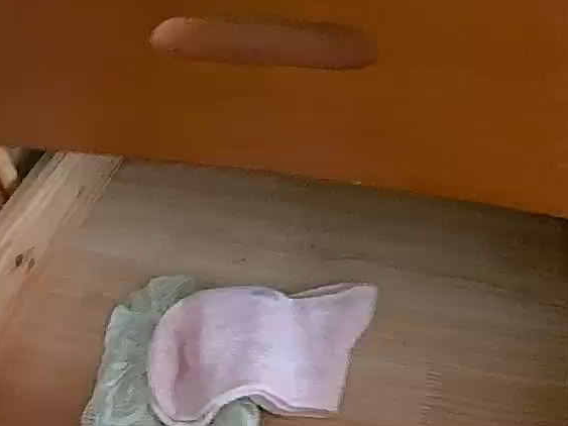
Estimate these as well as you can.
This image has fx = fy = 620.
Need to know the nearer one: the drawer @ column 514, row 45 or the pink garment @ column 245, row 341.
The drawer.
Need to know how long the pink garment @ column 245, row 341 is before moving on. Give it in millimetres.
Roughly 113 millimetres at its longest.
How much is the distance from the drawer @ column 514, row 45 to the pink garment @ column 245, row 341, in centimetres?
That's roughly 19.3 centimetres.
